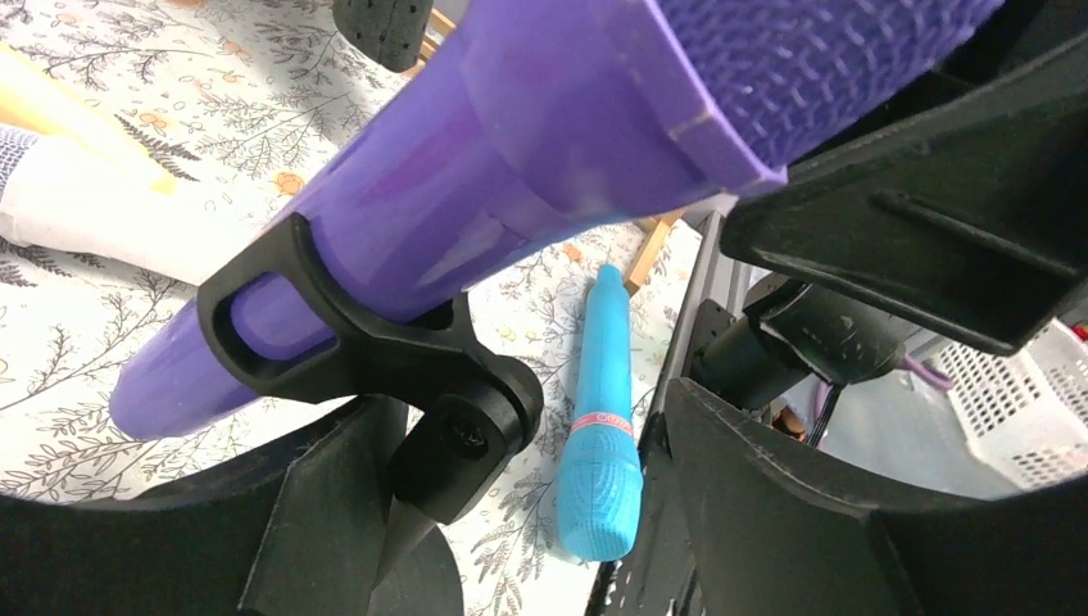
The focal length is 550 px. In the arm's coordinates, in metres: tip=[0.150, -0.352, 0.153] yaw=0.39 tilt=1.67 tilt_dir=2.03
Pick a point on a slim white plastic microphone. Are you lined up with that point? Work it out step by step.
Slim white plastic microphone: pixel (77, 208)
Spot straight below the gripper: (373, 567)
Offset right in the image ≈ -0.164 m
Offset up in the image ≈ 0.099 m
Image right, in the arm's axes = (cos(yaw), sin(yaw)) = (cos(0.39), sin(0.39)) = (0.925, 0.380)
Image up, in the arm's axes = (-sin(yaw), cos(yaw)) = (-0.380, 0.925)
Move = offset right × image right + offset up × image up = -0.164 × (0.925, 0.380) + 0.099 × (-0.380, 0.925) = (-0.189, 0.029) m
Target = tip + move = (0.150, -0.352) + (-0.189, 0.029) = (-0.039, -0.323) m
Distance to move = √((-0.189)² + 0.029²) = 0.191 m
Lined up (within 0.02 m)? 0.191 ≥ 0.02, so no
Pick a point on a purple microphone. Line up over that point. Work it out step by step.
Purple microphone: pixel (433, 212)
Spot straight below the gripper: (373, 567)
Offset right in the image ≈ -0.048 m (as if seen from straight overhead; perspective puts the point's pixel right of the landing spot)
Offset up in the image ≈ -0.026 m (as if seen from straight overhead; perspective puts the point's pixel above the landing spot)
Image right, in the arm's axes = (cos(yaw), sin(yaw)) = (cos(0.39), sin(0.39)) = (0.925, 0.380)
Image up, in the arm's axes = (-sin(yaw), cos(yaw)) = (-0.380, 0.925)
Move = offset right × image right + offset up × image up = -0.048 × (0.925, 0.380) + (-0.026) × (-0.380, 0.925) = (-0.035, -0.042) m
Target = tip + move = (0.150, -0.352) + (-0.035, -0.042) = (0.115, -0.394) m
Distance to move = √((-0.035)² + (-0.042)²) = 0.055 m
Lined up to begin with (within 0.02 m)? 0.055 ≥ 0.02, so no
